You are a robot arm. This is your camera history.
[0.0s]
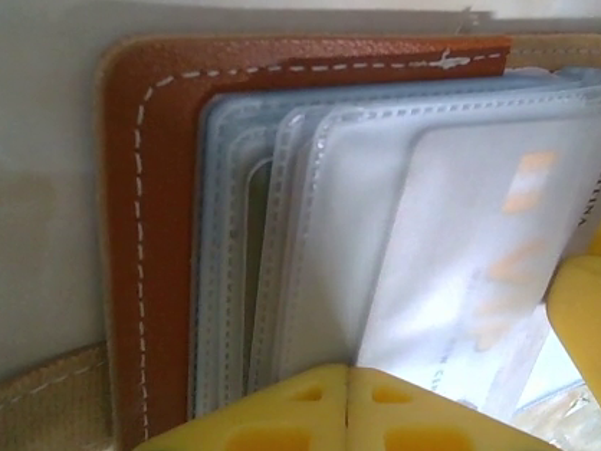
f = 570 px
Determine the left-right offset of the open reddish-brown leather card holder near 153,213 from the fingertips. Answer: 0.9 inches to the left
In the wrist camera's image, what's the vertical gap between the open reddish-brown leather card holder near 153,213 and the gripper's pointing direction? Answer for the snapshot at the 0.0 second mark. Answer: 1.6 inches up
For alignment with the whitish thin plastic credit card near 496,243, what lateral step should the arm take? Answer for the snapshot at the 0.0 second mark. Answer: 1.0 inches to the right
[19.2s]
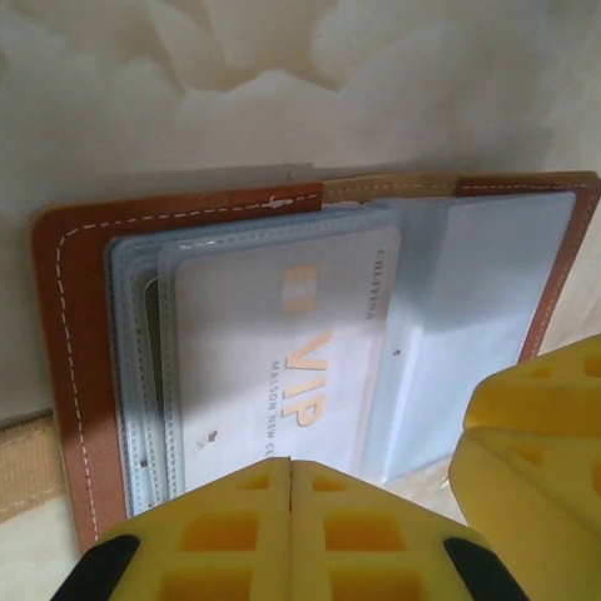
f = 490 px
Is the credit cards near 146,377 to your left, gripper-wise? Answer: yes
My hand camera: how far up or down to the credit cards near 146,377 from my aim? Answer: 0.7 inches up
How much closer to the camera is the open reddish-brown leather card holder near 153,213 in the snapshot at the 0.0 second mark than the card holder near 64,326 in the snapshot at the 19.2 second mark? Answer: 0.8 inches
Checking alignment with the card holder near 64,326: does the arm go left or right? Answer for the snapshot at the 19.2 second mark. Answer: left
